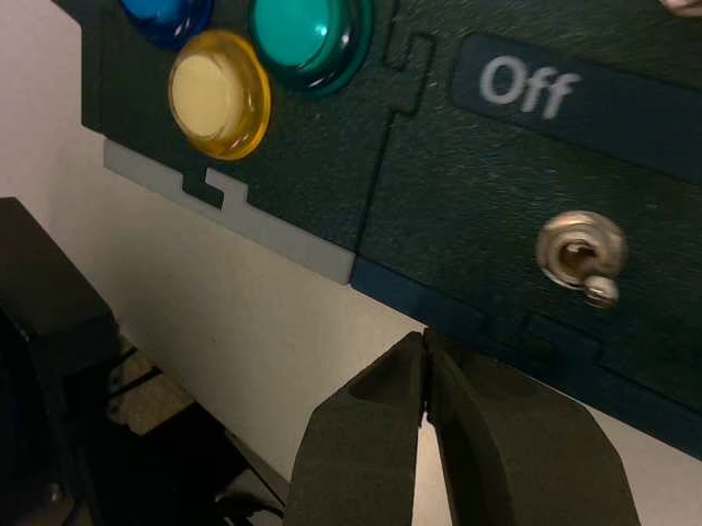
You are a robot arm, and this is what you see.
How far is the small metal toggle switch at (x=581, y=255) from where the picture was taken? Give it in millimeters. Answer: 96 mm
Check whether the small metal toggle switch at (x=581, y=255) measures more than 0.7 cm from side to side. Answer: yes
